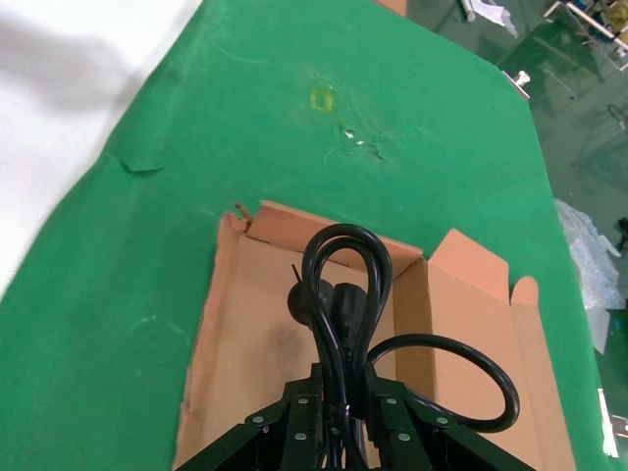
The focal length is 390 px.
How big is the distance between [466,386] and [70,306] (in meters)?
0.35

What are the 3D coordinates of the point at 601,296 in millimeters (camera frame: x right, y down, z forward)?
(1426, 295, 1902)

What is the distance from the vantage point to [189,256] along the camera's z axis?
0.35 m

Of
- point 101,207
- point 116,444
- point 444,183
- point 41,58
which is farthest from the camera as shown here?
point 444,183

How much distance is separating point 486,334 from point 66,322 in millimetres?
401

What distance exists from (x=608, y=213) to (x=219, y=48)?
110.73 inches

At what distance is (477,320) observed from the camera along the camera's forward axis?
42.0 cm

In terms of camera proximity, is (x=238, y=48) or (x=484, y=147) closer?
(x=238, y=48)

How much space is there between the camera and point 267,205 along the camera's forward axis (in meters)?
0.34

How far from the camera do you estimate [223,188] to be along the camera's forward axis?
1.293 feet

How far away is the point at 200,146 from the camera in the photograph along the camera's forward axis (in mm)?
405

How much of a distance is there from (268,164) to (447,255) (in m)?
0.22

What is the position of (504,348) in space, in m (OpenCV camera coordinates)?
(0.216, 0.127, 0.437)

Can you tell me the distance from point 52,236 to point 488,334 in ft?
1.43

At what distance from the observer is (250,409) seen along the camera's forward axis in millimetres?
312

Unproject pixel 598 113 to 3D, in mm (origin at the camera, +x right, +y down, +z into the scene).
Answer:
(2315, -1024, 3121)

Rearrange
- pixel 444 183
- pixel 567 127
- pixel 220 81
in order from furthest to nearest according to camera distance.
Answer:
pixel 567 127
pixel 444 183
pixel 220 81

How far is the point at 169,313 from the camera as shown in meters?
0.32

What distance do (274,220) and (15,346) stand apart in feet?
0.71

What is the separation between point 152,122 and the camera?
0.37 meters

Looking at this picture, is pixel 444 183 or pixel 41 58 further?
pixel 444 183

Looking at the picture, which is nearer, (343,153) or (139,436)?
(139,436)

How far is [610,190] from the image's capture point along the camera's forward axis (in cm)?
259.9
